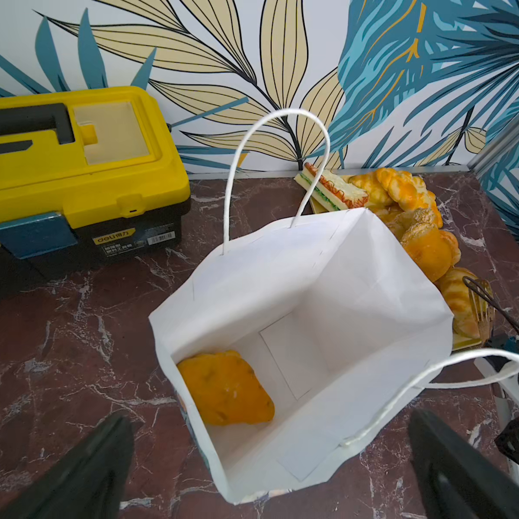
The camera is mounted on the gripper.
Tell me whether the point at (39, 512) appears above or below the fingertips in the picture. The point at (39, 512) appears below the fingertips in the picture.
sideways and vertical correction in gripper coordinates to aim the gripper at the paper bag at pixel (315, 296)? Move the gripper 6.2 cm to the right and 13.8 cm down.
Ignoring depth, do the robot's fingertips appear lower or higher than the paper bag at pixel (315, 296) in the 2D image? The robot's fingertips are lower in the 2D image.
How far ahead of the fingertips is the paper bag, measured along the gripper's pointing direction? That'd be 27.4 cm.
